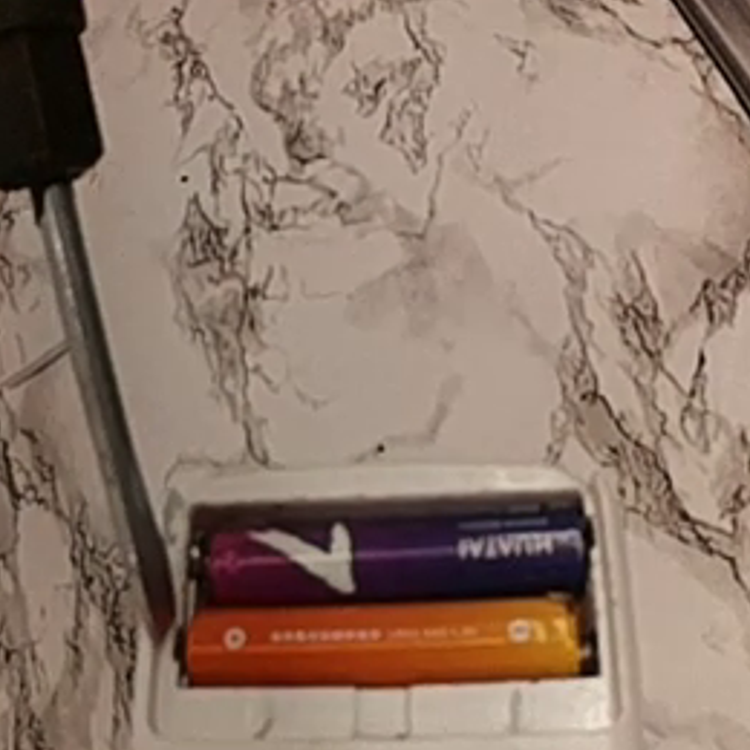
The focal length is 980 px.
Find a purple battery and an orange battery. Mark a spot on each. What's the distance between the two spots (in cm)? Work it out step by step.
Purple battery: at (491, 555), depth ~ 10.6 cm
Orange battery: at (448, 641), depth ~ 10.1 cm
Offset across the image ~ 1.0 cm
Depth offset = 10.6 - 10.1 = 0.5 cm
Total distance = sqrt(offset across the image**2 + depth offset**2) = sqrt(1.0**2 + 0.5**2) = 1.1 cm
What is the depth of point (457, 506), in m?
0.110
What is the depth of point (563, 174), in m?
0.331
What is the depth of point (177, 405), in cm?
35.4
